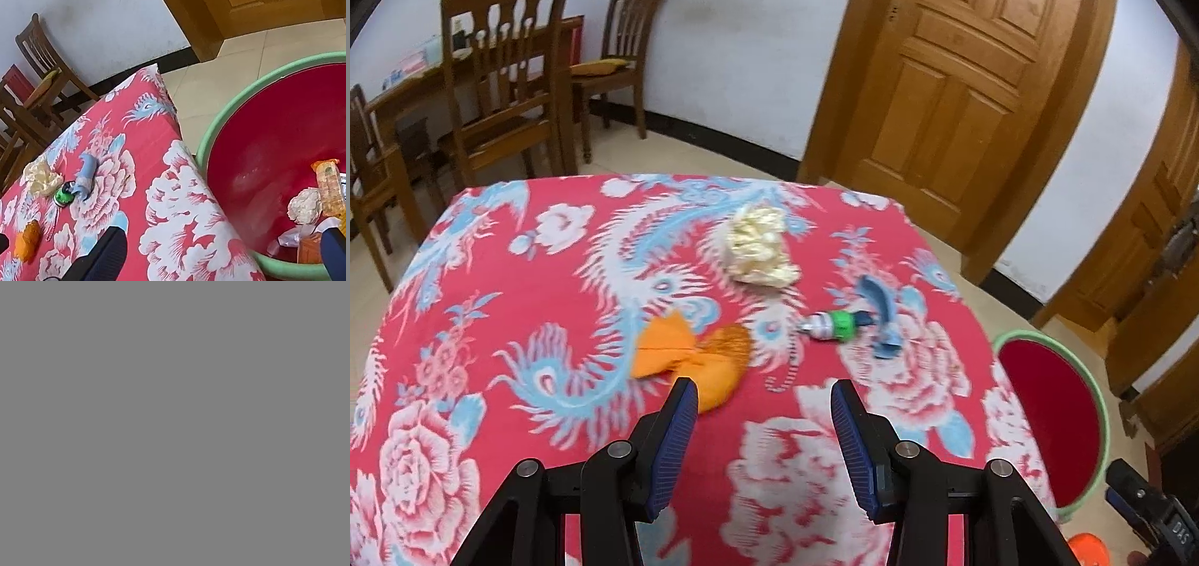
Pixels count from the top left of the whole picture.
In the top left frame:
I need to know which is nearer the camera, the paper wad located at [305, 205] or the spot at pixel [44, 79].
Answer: paper wad located at [305, 205]
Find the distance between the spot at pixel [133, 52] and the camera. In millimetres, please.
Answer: 1673
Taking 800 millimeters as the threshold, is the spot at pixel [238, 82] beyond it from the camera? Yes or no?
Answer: yes
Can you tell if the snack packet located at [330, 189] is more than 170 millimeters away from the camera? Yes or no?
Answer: yes
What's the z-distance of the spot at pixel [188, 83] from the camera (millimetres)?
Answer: 1473
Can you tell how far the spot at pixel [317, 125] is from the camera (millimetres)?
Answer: 322
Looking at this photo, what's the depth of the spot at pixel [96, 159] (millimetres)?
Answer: 336
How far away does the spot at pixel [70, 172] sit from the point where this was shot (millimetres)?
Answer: 371
